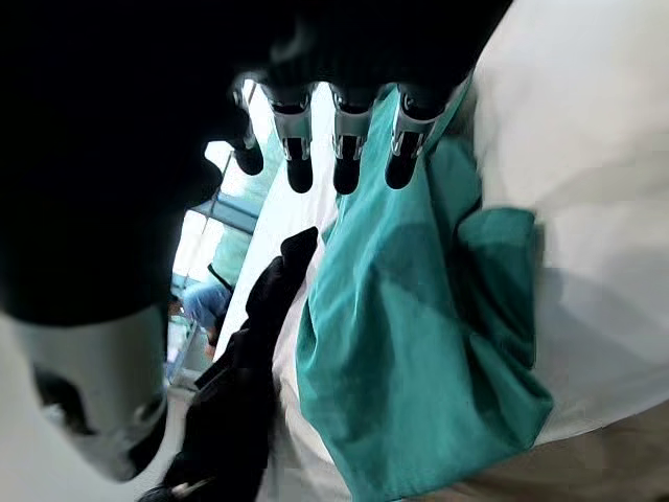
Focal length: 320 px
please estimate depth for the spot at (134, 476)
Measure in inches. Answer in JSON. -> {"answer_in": 3.7}
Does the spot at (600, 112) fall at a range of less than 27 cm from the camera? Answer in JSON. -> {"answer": true}
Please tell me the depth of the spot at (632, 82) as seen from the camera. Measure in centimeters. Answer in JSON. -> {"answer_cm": 13.0}
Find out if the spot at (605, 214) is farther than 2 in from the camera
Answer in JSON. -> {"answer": true}
